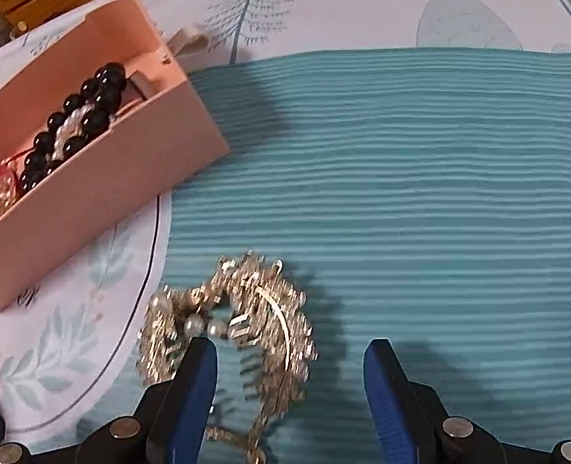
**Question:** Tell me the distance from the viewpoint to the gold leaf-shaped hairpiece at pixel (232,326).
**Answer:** 14 centimeters.

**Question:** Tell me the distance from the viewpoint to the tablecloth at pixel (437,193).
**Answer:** 15 centimeters.

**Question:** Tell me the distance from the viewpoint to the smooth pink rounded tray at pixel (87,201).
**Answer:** 16 centimeters.

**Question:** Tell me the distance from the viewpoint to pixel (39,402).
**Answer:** 15 centimeters.

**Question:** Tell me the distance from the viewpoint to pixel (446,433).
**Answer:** 7 centimeters.

